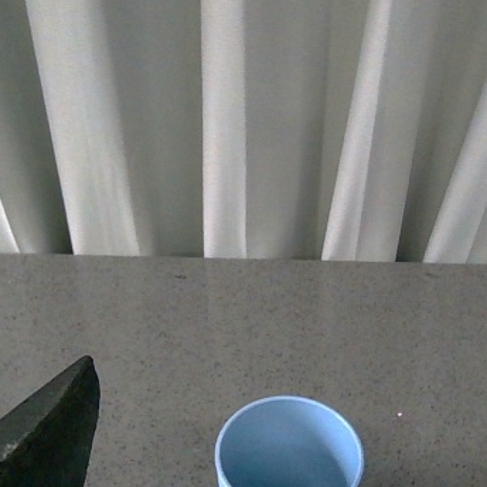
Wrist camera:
Operator: Fingertips to the blue cup, what's the distance? Reply in plain English.
Robot: 27.2 cm.
